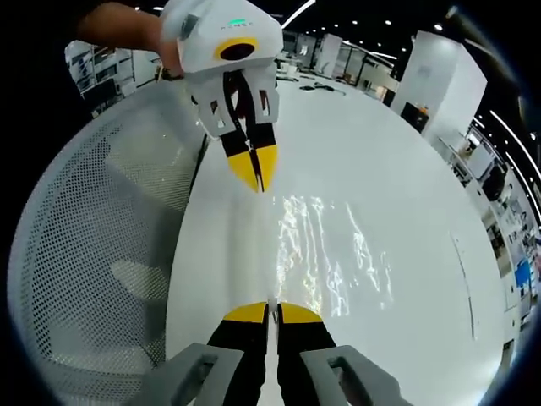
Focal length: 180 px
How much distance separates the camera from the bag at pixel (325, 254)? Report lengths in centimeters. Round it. 21
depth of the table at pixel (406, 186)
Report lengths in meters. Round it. 0.35
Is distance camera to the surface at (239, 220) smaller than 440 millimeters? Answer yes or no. yes
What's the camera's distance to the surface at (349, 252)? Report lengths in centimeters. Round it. 22
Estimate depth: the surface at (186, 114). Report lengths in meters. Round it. 0.27
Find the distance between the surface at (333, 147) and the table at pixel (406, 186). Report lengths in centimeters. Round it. 21
